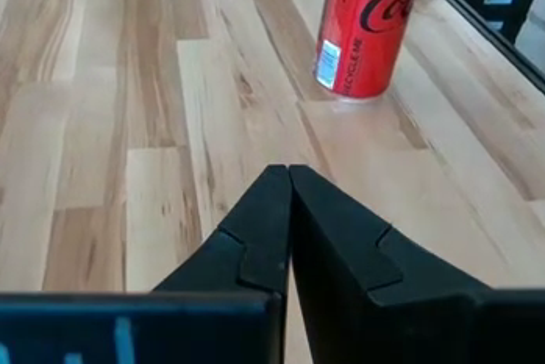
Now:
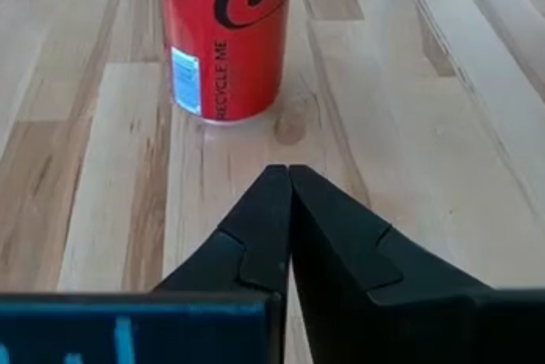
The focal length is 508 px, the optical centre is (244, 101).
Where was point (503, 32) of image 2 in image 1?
[459, 107]
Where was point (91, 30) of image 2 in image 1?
[106, 118]
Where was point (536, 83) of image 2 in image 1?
[492, 152]
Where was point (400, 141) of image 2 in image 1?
[393, 209]
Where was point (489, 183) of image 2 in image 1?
[469, 242]
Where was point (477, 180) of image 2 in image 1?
[459, 239]
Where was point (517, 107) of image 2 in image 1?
[480, 173]
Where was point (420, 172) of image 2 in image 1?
[414, 236]
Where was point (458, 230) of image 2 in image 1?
hidden
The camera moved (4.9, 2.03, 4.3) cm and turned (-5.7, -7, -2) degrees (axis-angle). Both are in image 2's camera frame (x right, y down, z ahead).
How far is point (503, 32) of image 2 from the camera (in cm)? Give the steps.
In image 1: (459, 107)
Lens distortion: small
With the camera's turn undone = (459, 107) rotated by (5.7, 7, 2) degrees = (538, 64)
Shift in x = 538 − 503 = 35 px
Pixels from centre = 538 − 244 = 294 px
Depth = (focal length × move right − pixels from centre × move ahead) / shift = (508 × 4.9 − 294 × 4.3) / 35 = (2489.2 − 1264.2) / 35 = 1225 / 35 = 35.0 cm
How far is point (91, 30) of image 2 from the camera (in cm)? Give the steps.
In image 1: (106, 118)
Lens distortion: small
With the camera's turn undone = (106, 118) rotated by (5.7, 7, 2) degrees = (171, 64)
Shift in x = 171 − 91 = 80 px
Pixels from centre = 171 − 244 = -73 px
Depth = (focal length × move right − pixels from centre × move ahead) / shift = (508 × 4.9 − (-73) × 4.3) / 80 = (2489.2 − (-313.9)) / 80 = 2803.1 / 80 = 35.0 cm
